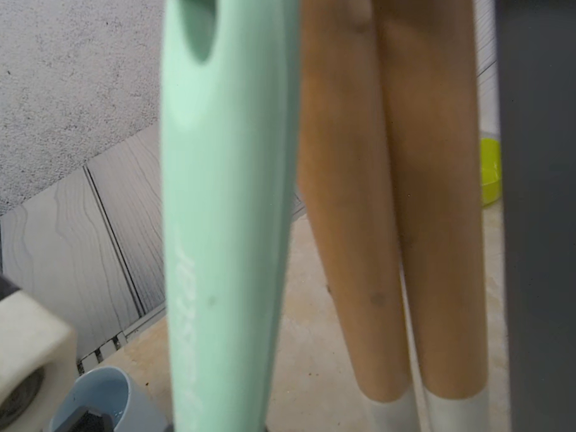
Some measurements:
Q1. How much is the distance from the spot at pixel (429, 155) to the spot at pixel (373, 184) in millimetres? Tell me briefly.
A1. Looks like 12 mm.

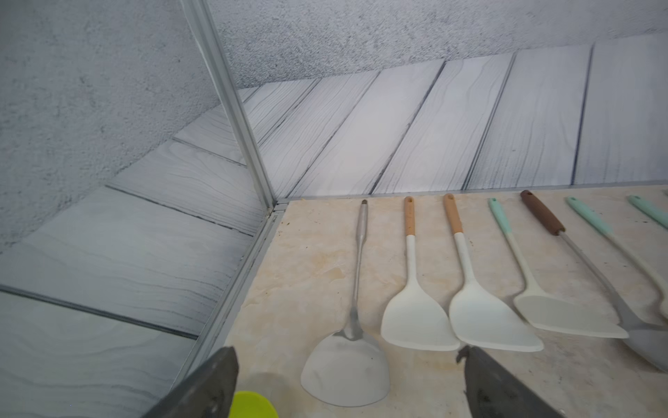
Q2. How much is the distance from the spot at pixel (571, 63) to the spot at pixel (441, 212) in millimetres? Tell me briefly.
A2. Looks like 323 mm.

